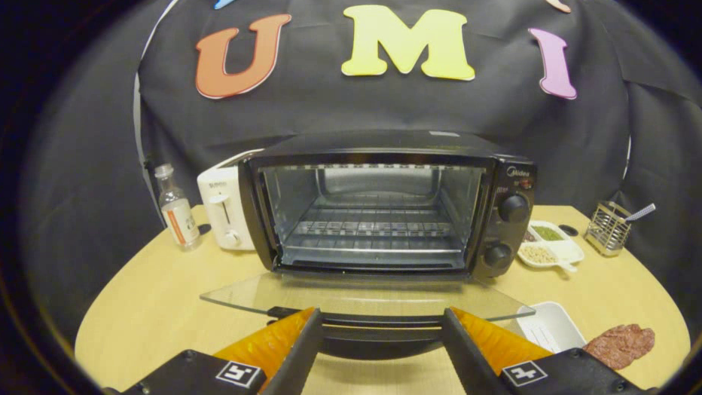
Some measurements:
1. What distance is pixel (498, 168) from the camera at?
21.7 centimeters
2. Pixel (429, 240) closer than pixel (199, 206)?
yes
3. What depth would a depth sensor at the camera report for pixel (358, 217)?
41.1 centimeters
4. distance pixel (199, 206) and pixel (358, 217)
51.1 centimeters
5. So how far away from us is pixel (557, 266) in this picture?
28.8 centimeters
6. What's the distance from my viewpoint to pixel (457, 240)?
30.9 centimeters
7. Give the depth of pixel (262, 63) relative to the camera.
54.8 centimeters
